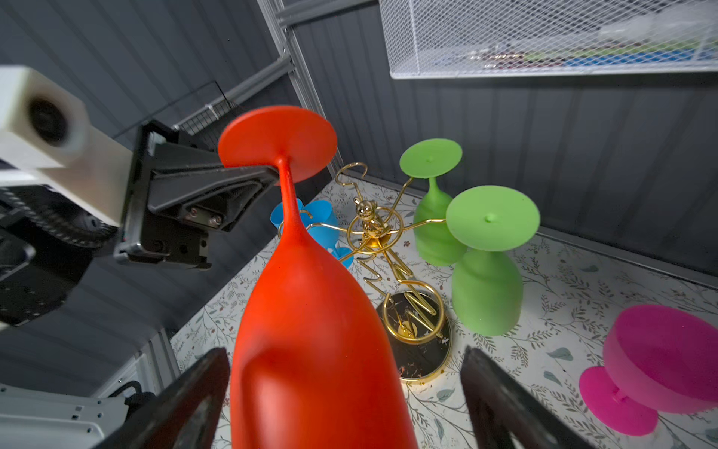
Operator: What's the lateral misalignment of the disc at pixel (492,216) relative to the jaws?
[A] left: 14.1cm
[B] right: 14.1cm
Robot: [B]
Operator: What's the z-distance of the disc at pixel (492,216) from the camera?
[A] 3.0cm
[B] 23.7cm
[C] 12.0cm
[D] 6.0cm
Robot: [B]
